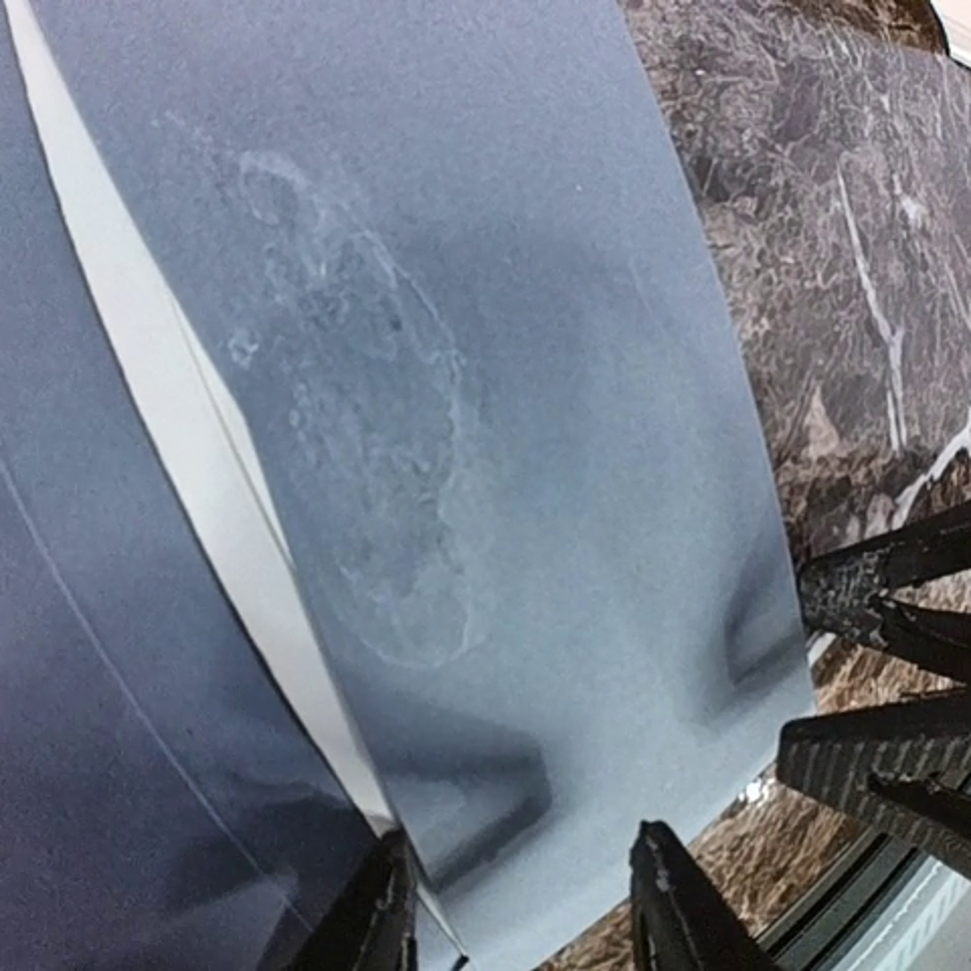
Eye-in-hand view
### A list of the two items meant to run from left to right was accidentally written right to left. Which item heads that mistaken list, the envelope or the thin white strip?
The envelope.

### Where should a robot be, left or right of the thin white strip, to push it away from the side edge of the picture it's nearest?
Left.

